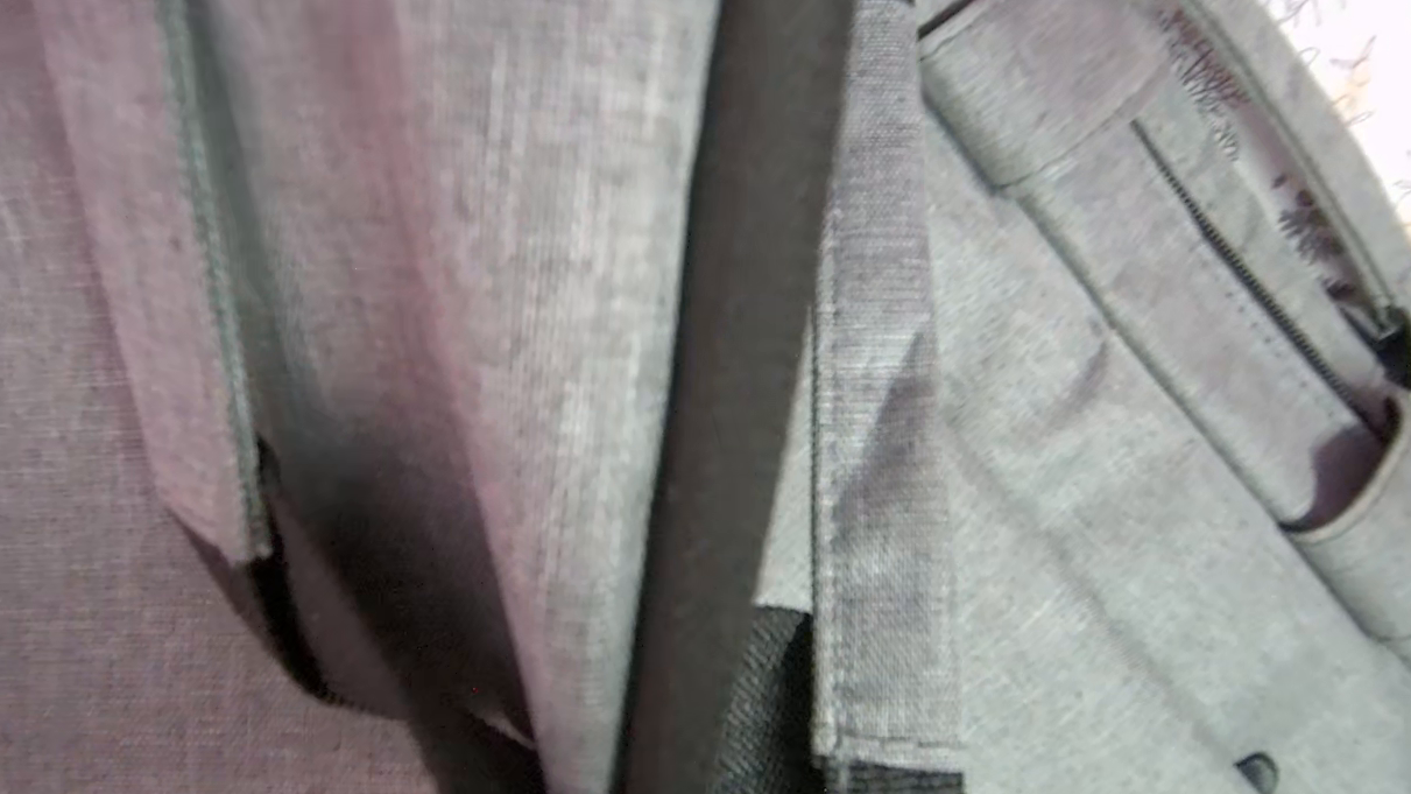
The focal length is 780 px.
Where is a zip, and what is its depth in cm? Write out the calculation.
Position in the image: (1214, 239)
Edges: (1143, 146), (1366, 423)
Size in pixels = sqrt((1366 - 1143)^2 + (423 - 146)^2) = 356 px
Real size: about 8.3 cm
Distance from the camera = focal length * real size / size in pixels = 780 * 8.3 / 356 = 18.2 cm
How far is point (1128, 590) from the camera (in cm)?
16.0
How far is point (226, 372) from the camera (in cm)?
9.2
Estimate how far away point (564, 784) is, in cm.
7.6
